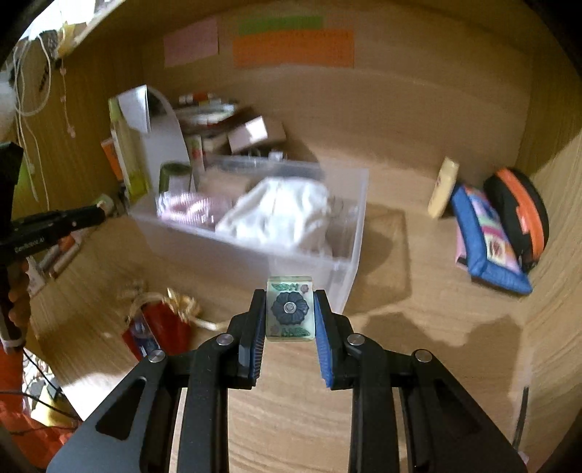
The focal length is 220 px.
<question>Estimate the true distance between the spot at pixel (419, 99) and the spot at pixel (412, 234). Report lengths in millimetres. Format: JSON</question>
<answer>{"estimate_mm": 212}</answer>
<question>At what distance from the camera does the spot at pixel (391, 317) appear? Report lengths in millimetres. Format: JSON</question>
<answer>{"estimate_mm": 201}</answer>
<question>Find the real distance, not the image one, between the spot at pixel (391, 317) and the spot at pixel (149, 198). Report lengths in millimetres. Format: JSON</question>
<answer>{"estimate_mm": 315}</answer>
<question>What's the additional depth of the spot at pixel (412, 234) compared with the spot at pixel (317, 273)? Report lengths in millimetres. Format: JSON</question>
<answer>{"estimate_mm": 118}</answer>
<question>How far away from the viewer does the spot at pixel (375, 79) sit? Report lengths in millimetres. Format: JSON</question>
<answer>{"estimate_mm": 255}</answer>
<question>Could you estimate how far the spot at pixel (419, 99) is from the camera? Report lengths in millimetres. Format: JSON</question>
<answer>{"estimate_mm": 247}</answer>
